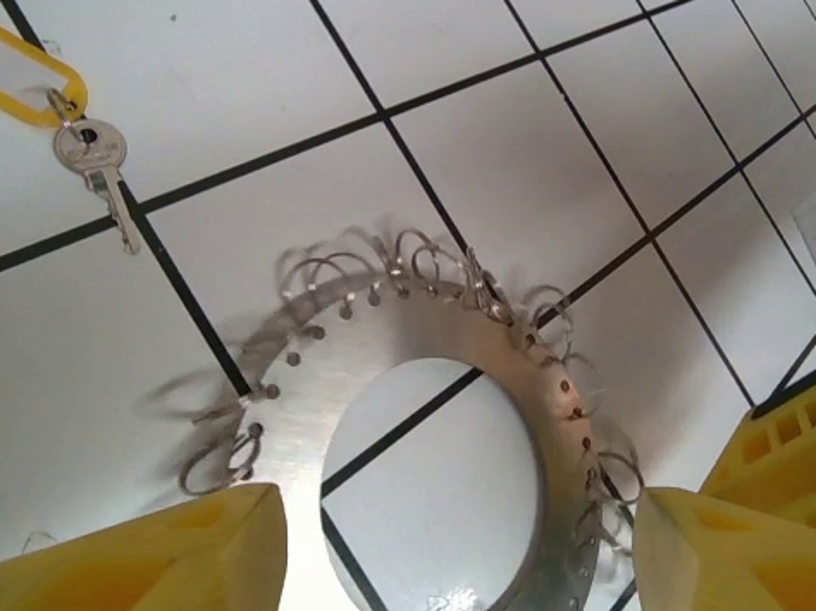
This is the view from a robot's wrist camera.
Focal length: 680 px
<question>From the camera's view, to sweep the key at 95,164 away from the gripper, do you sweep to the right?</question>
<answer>No</answer>
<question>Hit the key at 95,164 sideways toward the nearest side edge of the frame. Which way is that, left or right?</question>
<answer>Left</answer>
